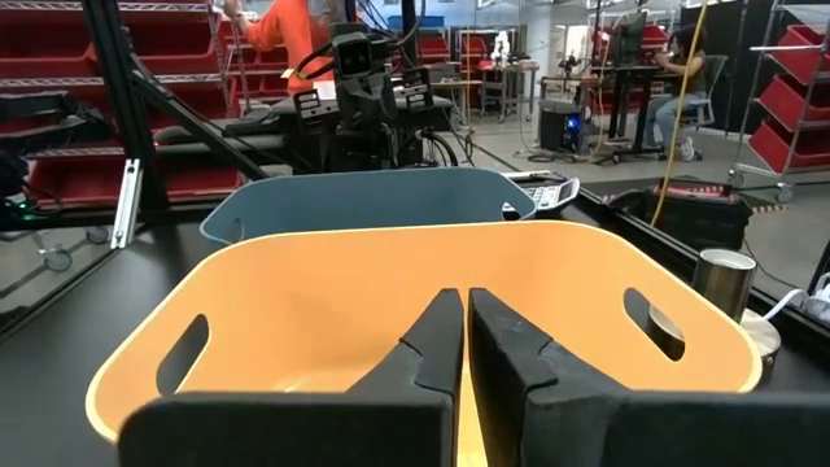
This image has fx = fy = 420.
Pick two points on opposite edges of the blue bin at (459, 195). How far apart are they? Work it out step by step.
Physical span: about 29.1 cm
Edges: (210, 214), (519, 187)
Span in the image = sqrt((519 - 210)^2 + (214 - 187)^2) = 310 px
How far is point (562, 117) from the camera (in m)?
3.670
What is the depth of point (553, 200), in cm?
67.6
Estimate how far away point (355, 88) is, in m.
0.553
